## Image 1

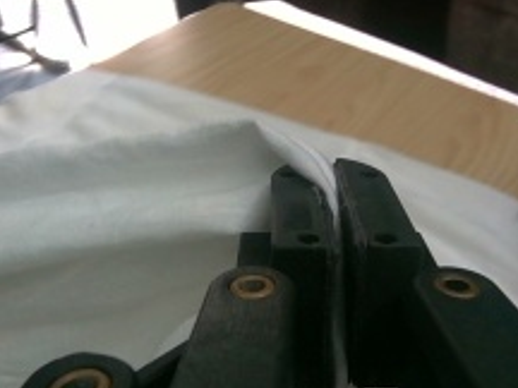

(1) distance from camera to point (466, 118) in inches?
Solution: 18.8 inches.
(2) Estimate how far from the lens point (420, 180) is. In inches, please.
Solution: 16.2 inches.
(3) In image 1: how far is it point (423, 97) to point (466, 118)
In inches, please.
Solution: 1.9 inches.
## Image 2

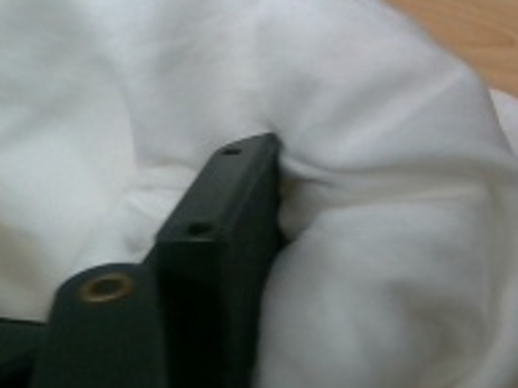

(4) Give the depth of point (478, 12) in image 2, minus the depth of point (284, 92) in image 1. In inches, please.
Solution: -11.9 inches.
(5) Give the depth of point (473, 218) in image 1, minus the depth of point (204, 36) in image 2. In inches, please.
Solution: 10.8 inches.
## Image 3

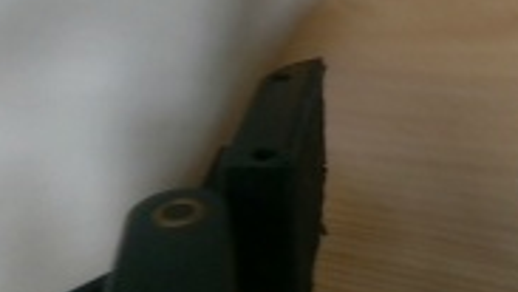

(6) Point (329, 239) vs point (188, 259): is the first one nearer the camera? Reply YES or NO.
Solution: NO.
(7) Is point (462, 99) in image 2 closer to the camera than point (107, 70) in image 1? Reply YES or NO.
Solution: YES.
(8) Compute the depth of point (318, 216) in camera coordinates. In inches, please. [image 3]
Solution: 3.7 inches.
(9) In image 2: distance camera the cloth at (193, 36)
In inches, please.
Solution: 4.1 inches.
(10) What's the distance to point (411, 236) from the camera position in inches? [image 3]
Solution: 6.0 inches.
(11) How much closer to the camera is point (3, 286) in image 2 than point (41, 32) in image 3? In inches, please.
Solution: 1.5 inches.
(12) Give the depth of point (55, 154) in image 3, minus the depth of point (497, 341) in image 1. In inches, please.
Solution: 3.0 inches.
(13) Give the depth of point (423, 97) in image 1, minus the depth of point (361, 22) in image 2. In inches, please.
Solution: 16.0 inches.
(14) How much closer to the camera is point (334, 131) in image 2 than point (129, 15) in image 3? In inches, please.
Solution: 2.0 inches.
